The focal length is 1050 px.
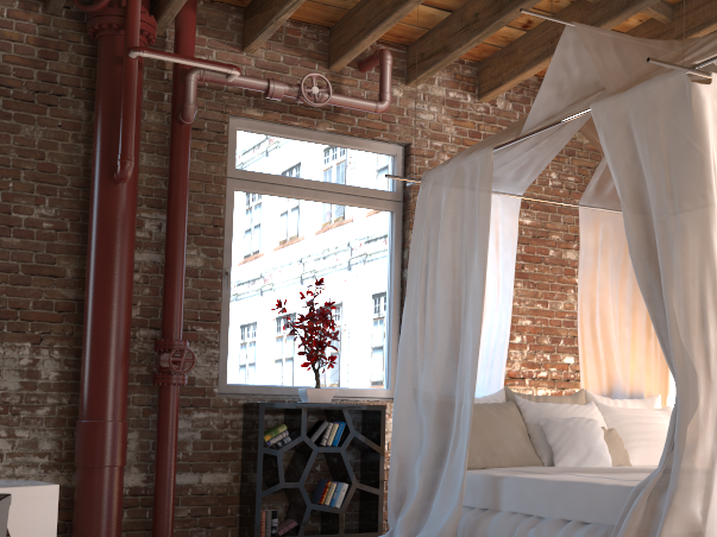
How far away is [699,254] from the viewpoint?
3864 mm

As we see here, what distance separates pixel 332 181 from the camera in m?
7.25

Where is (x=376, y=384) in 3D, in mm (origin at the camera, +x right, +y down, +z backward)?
(125, 793, -7197)

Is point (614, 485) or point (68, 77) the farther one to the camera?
point (68, 77)

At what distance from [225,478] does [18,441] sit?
120 cm

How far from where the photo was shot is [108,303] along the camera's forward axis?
614 centimetres

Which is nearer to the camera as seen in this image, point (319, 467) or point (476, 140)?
point (319, 467)

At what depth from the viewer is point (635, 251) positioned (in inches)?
165

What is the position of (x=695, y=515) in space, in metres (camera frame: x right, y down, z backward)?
(1.22, 0.90, -3.66)

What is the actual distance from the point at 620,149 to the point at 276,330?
3.22 metres

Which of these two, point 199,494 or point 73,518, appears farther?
point 199,494

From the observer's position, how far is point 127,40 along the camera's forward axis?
20.4 ft

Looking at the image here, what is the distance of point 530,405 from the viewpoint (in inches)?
231

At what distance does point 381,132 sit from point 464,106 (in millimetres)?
719

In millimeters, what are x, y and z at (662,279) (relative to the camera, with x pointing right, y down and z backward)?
(1184, 40, -3992)

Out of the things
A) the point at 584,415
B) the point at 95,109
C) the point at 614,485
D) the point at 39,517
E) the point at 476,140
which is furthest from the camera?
the point at 476,140

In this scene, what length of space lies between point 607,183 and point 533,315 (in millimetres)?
1681

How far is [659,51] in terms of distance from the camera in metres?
4.89

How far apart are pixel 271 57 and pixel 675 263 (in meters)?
3.85

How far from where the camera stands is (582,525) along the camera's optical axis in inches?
171

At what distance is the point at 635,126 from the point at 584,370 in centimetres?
243

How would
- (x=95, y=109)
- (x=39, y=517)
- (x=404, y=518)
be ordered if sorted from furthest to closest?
(x=95, y=109) → (x=404, y=518) → (x=39, y=517)

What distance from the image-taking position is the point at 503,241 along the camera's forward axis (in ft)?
20.1
